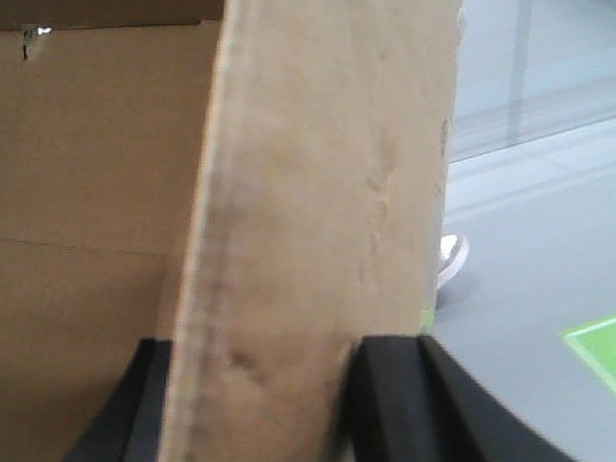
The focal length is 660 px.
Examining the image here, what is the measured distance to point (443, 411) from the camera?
9.1 centimetres

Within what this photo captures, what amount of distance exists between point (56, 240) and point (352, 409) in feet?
1.024

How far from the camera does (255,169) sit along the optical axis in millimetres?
76

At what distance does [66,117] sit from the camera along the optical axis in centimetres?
38.5

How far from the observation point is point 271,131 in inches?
3.11

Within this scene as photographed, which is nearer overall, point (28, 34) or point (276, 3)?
point (276, 3)

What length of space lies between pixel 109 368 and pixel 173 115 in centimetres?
14.2

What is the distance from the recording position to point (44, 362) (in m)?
0.369

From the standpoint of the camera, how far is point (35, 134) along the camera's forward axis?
1.275ft

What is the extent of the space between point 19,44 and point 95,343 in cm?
19.3

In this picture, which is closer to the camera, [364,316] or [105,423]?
[105,423]

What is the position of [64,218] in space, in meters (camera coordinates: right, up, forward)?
(-0.139, 0.007, 0.377)

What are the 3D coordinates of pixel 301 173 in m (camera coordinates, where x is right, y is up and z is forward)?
(-0.001, 0.008, 0.086)

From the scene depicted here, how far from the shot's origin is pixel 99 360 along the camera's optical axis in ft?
1.189

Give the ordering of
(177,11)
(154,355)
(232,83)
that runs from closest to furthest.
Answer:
(232,83), (154,355), (177,11)

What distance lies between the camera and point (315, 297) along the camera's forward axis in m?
0.092

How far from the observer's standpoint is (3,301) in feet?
1.253

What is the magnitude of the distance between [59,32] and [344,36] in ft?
1.136

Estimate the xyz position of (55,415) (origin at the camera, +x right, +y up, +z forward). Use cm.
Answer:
(-13.6, -10.0, 36.2)

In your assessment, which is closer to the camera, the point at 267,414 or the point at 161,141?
the point at 267,414

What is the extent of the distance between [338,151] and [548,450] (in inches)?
1.90

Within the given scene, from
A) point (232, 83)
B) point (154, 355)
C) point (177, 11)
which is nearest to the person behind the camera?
point (232, 83)
